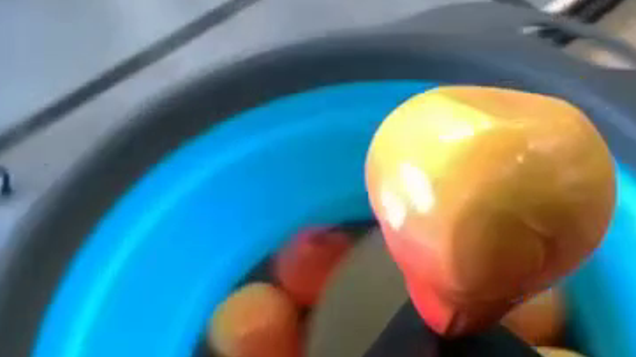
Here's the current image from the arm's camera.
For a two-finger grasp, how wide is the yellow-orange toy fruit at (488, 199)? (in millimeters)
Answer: 34 millimeters.
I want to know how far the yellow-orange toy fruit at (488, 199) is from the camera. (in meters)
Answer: 0.075 meters.
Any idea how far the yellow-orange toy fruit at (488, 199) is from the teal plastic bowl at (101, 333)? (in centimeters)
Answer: 13.8 centimeters.
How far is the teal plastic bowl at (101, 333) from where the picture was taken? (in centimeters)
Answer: 16.7 centimeters.
